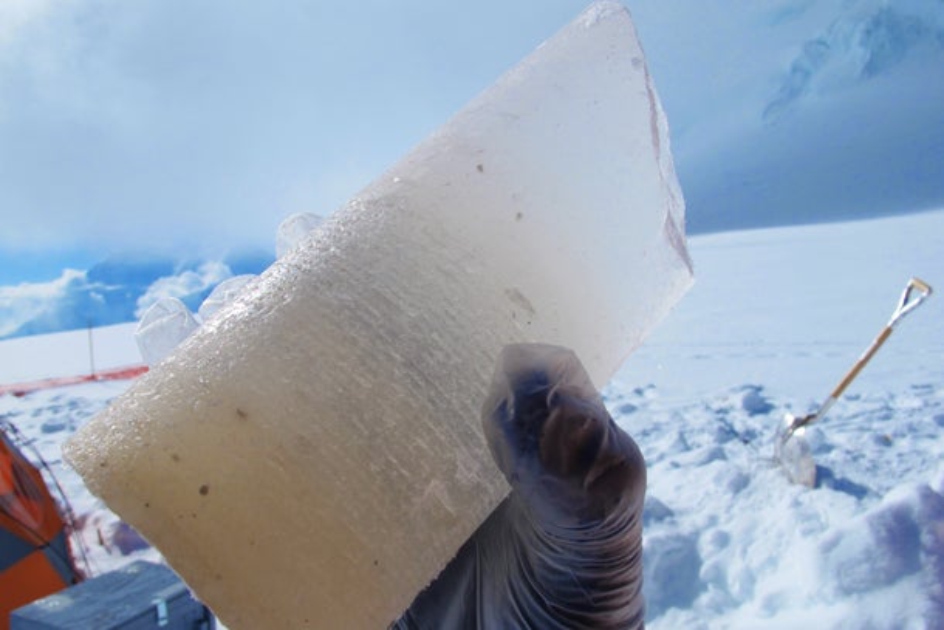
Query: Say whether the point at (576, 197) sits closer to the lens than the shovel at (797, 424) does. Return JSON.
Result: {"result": true}
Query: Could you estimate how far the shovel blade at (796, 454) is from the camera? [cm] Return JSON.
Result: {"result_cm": 283.6}
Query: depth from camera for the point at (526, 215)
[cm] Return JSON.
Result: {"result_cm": 114.1}
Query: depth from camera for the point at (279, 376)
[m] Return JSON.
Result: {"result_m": 1.039}
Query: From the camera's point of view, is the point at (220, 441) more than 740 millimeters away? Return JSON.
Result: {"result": true}
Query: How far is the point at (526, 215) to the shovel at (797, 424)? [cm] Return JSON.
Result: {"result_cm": 224.6}
